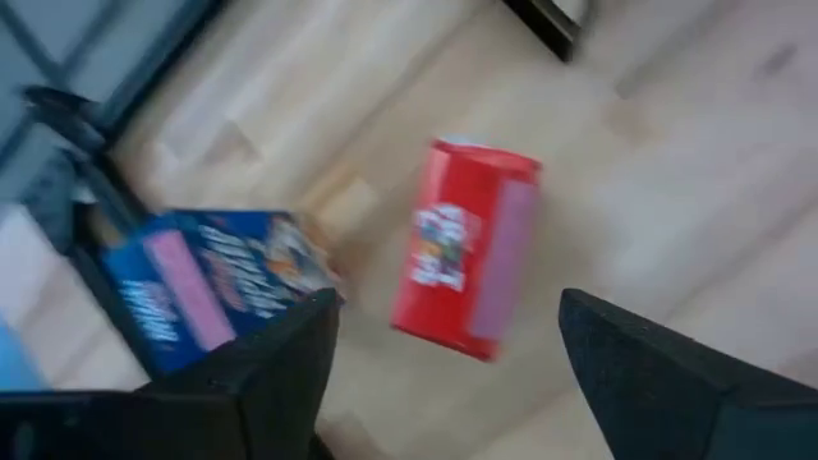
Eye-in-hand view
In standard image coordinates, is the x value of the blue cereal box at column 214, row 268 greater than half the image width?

no

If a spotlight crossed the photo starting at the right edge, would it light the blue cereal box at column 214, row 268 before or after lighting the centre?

after

